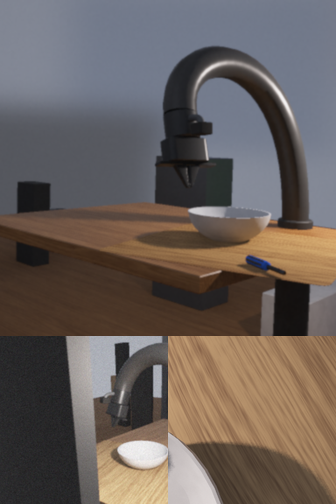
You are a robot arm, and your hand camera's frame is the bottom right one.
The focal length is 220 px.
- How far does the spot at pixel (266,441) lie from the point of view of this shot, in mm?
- The camera sees the spot at pixel (266,441) at a depth of 222 mm.
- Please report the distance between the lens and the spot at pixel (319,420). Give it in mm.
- The distance between the lens and the spot at pixel (319,420) is 216 mm.
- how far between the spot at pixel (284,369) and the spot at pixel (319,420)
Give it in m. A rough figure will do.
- The actual distance between the spot at pixel (284,369) and the spot at pixel (319,420) is close to 0.06 m.
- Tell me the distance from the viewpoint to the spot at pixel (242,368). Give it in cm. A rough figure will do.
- The spot at pixel (242,368) is at a depth of 23 cm.
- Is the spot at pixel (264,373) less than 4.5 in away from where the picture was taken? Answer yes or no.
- no
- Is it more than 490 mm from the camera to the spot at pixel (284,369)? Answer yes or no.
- no
